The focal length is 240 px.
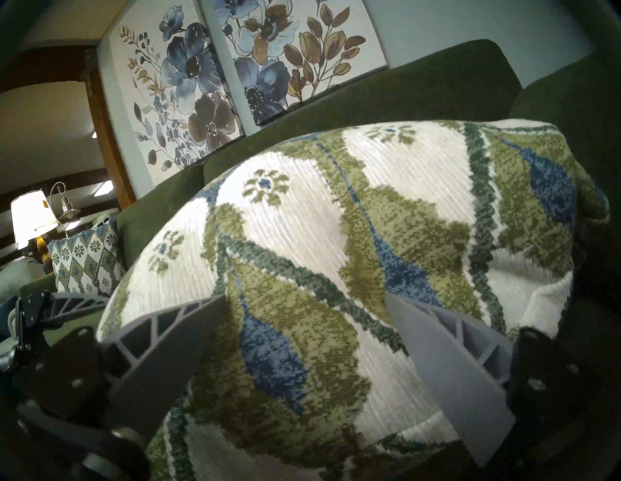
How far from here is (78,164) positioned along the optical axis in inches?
128.07

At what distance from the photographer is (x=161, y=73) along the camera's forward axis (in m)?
1.14

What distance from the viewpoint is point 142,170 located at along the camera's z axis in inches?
59.91

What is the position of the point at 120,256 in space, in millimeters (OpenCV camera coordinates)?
(-906, 89, 1046)

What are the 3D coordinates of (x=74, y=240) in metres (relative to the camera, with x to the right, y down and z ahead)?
(-1.118, 0.010, 0.948)

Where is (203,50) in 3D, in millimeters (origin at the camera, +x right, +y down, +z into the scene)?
(-509, -925, 1009)

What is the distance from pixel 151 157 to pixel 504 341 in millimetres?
1778

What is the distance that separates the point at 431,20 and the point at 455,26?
0.09 m

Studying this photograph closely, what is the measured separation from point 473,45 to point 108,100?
2217mm

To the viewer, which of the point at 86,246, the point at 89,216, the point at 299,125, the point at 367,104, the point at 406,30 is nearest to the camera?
the point at 367,104

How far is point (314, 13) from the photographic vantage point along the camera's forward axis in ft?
2.58

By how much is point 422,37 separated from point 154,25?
1.43m

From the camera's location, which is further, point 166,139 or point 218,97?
point 166,139

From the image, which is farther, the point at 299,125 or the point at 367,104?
the point at 299,125

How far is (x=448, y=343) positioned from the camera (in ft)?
0.23

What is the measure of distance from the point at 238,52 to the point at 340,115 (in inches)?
29.73

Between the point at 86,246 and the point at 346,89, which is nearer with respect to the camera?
the point at 346,89

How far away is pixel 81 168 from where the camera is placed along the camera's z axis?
3.50 metres

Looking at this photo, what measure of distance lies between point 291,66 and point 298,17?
0.667ft

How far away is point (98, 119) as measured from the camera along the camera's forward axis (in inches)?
57.93

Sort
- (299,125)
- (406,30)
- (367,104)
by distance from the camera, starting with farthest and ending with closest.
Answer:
(406,30), (299,125), (367,104)

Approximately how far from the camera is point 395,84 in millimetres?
530

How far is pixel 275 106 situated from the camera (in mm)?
994
